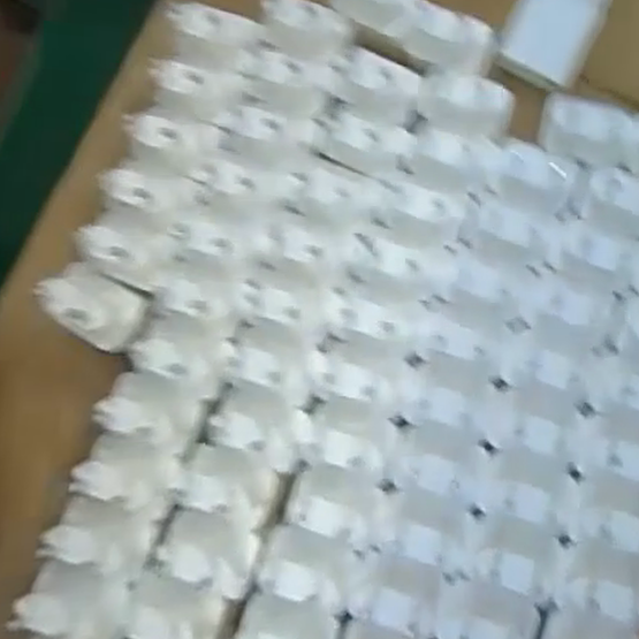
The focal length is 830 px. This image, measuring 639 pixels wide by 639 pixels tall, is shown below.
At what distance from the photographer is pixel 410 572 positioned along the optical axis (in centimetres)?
38.7

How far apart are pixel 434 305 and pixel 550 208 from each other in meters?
0.070

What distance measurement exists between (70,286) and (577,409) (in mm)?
231

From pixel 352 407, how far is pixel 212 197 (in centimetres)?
11.8

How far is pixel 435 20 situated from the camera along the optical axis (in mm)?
359

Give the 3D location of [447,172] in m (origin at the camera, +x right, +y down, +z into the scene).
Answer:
(0.060, -0.068, 0.375)

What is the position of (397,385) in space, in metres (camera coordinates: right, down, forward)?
(0.037, 0.027, 0.381)

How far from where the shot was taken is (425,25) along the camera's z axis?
363 mm

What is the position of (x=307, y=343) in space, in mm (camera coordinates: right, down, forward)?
(-2, 8, 391)

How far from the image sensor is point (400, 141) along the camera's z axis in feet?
1.250

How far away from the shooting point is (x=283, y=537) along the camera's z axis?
1.285 feet

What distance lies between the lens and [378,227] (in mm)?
385

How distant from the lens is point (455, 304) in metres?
0.379

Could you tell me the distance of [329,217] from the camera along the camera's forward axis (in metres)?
0.387

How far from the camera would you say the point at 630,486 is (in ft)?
1.191
